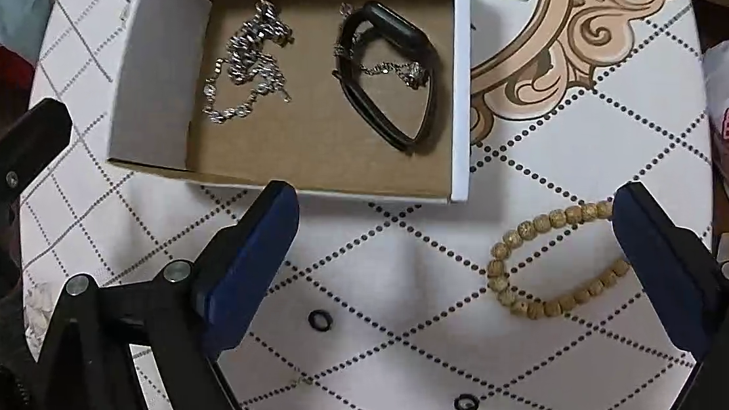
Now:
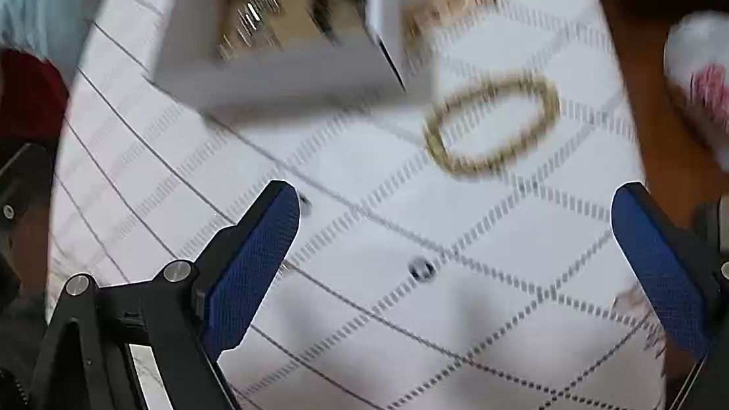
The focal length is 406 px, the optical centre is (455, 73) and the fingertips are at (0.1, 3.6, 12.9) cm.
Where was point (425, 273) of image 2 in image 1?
[468, 404]
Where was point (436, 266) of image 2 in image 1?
[479, 398]
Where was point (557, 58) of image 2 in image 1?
[657, 168]
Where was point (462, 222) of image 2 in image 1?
[515, 359]
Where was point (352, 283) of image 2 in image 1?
[381, 402]
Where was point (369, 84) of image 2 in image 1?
[421, 199]
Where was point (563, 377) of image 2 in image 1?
out of view
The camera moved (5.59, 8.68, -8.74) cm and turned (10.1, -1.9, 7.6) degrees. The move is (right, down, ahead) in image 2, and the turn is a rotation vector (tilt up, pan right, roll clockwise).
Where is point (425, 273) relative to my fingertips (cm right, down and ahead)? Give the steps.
In image 1: (468, 404)
Lens distortion: too large to triangulate
Depth by eye: about 22.1 cm
Right of the camera: about -1.7 cm
Down from the camera: about 11.9 cm
From the fingertips = (right, down, depth) - fingertips = (-1.7, 11.9, 22.1) - (0.1, 3.6, 12.9) = (-1.8, 8.3, 9.2) cm
Would the fingertips close on that exact spot? no
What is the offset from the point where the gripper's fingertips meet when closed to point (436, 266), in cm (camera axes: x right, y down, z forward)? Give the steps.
In image 1: (479, 398)
Lens distortion: too large to triangulate
Depth by eye: about 22.3 cm
Right of the camera: about -1.1 cm
Down from the camera: about 11.5 cm
From the fingertips = (right, down, depth) - fingertips = (-1.1, 11.5, 22.3) - (0.1, 3.6, 12.9) = (-1.2, 7.9, 9.4) cm
Would the fingertips close on that exact spot? no
